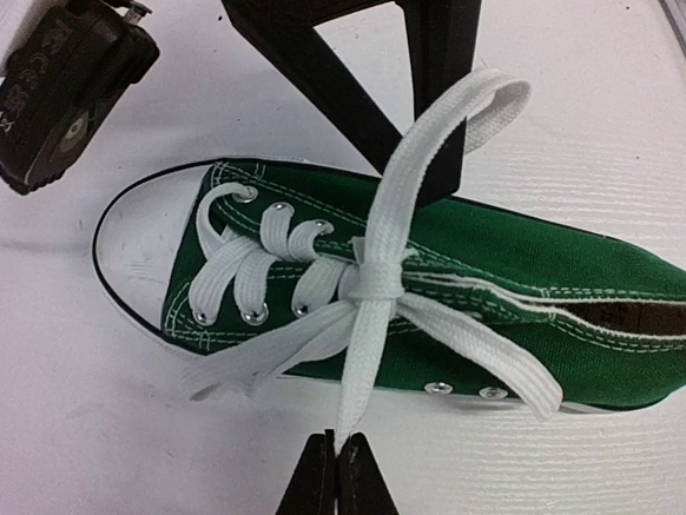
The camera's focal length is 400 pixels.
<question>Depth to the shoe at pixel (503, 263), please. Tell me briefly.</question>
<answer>Close to 4.9 inches.</answer>
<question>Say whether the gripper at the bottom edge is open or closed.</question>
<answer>Closed, or nearly so</answer>
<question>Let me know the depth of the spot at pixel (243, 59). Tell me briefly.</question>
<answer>The camera is 8.5 inches from the spot at pixel (243, 59).</answer>
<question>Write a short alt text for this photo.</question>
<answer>A green canvas sneaker with white laces lies on a white surface as robot grippers work on its laces.</answer>
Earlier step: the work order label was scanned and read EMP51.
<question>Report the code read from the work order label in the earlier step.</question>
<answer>EMP51</answer>
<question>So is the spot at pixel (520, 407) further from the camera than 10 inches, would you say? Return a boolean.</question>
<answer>False</answer>
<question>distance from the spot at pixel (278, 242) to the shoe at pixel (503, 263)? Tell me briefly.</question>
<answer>Around 2.9 inches, point to point.</answer>
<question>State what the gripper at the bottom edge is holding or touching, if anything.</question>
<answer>The gripper at the bottom edge is holding the end of a white shoelace.</answer>
